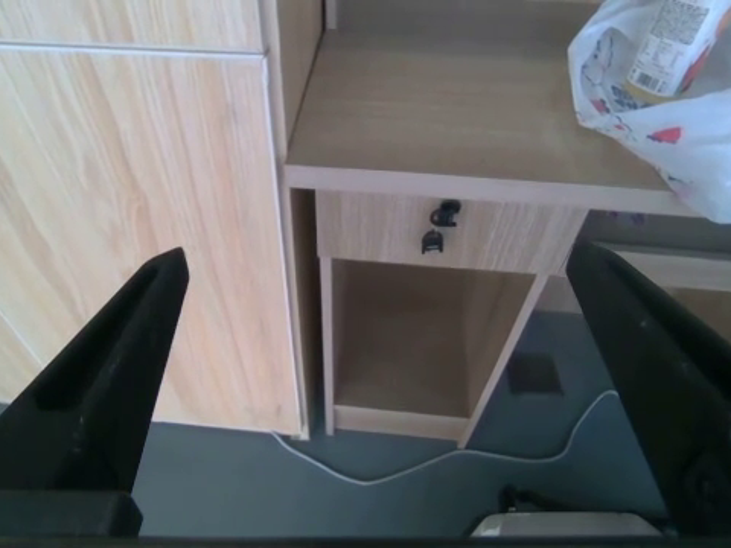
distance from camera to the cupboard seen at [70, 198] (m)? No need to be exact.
0.54 meters
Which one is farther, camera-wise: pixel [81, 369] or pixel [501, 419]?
pixel [501, 419]
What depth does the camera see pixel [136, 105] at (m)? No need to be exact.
0.46 meters
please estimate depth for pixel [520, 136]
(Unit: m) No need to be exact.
0.57 meters
